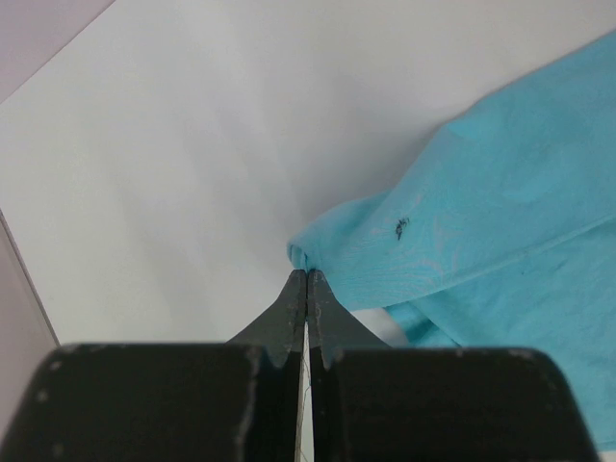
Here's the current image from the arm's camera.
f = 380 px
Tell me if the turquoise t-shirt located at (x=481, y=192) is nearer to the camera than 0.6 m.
Yes.
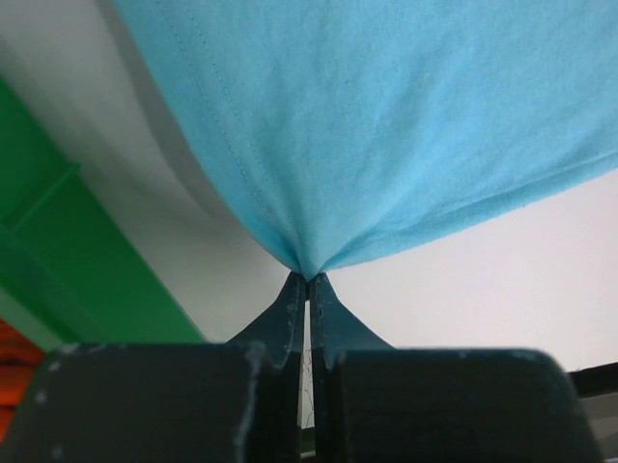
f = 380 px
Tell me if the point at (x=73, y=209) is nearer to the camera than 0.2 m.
Yes.
